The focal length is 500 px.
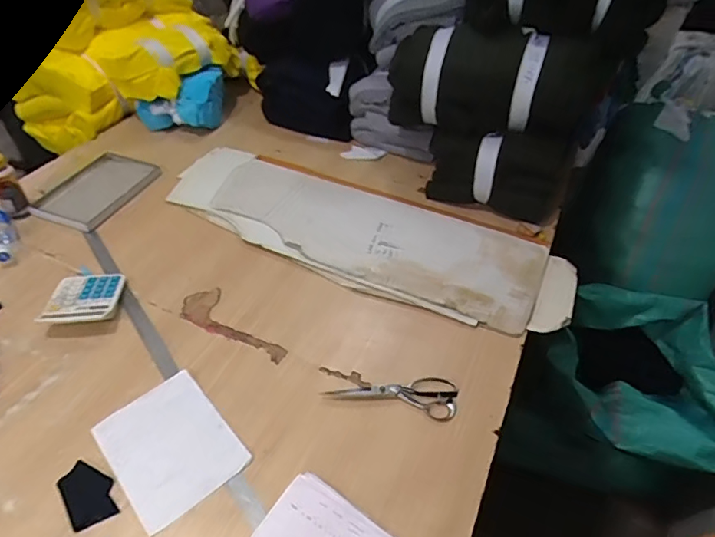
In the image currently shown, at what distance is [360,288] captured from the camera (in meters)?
0.994

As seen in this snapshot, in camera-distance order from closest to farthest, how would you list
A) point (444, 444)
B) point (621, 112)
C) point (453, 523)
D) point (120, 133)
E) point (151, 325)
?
point (453, 523), point (444, 444), point (151, 325), point (621, 112), point (120, 133)

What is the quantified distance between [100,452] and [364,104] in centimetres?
100.5

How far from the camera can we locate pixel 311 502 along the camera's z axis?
68.1 centimetres

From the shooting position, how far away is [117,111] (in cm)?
135.3

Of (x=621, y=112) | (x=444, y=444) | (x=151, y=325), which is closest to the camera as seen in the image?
(x=444, y=444)

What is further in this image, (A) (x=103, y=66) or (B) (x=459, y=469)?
(A) (x=103, y=66)

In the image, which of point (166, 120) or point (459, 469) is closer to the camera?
point (459, 469)

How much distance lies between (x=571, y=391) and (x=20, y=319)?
1171mm

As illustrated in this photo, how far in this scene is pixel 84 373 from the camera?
83.4 cm

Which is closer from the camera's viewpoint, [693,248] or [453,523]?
[453,523]

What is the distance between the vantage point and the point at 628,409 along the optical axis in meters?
1.114

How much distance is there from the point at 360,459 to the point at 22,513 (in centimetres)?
45.4

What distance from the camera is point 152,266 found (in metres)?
1.044

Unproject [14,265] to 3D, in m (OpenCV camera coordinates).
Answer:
(-0.683, -0.005, 0.992)

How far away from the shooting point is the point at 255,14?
1.347 metres

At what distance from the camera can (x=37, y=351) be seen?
85.7 centimetres

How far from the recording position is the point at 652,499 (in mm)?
1321

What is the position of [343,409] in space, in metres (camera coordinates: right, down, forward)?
(-0.023, 0.225, 0.796)

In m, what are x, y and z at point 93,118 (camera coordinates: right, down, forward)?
(-0.707, -0.402, 1.336)

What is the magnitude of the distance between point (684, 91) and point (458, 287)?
0.804 m

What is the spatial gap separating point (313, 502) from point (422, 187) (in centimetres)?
81.9

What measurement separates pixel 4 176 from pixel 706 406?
1631 millimetres
